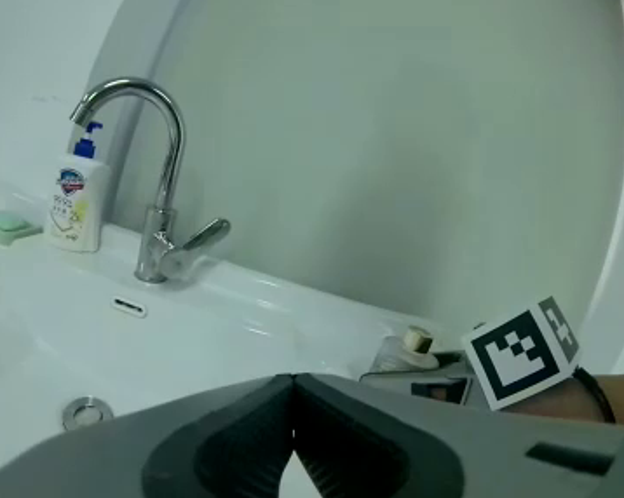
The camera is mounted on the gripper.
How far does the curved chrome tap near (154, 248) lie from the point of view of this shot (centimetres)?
Approximately 30.9 centimetres.
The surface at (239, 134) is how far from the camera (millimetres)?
It's roughly 516 millimetres from the lens.
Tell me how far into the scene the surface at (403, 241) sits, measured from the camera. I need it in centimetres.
It's roughly 58.3 centimetres from the lens.
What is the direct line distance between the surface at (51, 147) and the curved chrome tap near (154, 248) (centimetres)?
About 33.8 centimetres.
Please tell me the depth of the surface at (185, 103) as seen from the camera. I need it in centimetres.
I'd estimate 49.4 centimetres.
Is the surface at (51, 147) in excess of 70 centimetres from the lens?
No.
